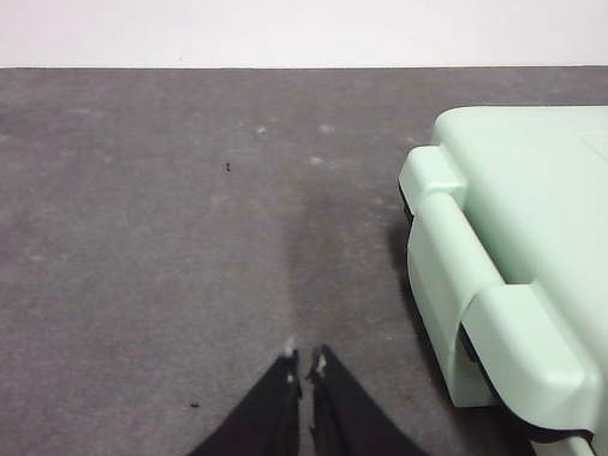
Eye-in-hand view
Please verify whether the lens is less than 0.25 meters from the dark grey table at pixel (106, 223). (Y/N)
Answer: N
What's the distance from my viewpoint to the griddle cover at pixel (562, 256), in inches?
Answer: 8.1
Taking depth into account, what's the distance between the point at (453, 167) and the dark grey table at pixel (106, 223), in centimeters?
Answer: 23.5
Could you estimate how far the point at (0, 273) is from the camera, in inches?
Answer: 13.0
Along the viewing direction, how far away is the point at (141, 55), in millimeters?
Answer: 674
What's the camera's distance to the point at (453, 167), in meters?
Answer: 0.287
